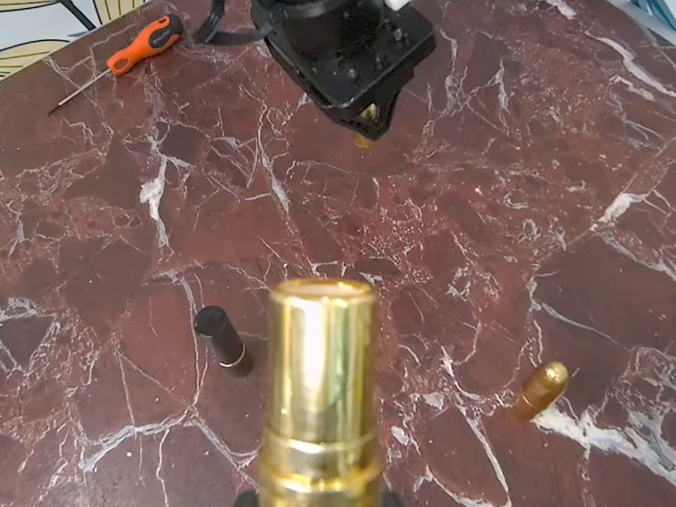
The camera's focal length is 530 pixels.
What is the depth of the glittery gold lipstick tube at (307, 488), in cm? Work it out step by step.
Real span ≈ 1.8 cm
Edge pixels: (258, 488), (381, 488)
Apparent span = 381 - 258 = 123 px
Depth = focal length × real span / apparent span = 530 × 1.8 / 123 = 7.8 cm
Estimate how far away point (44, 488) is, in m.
0.355
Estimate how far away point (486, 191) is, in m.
0.427
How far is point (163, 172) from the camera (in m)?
0.473
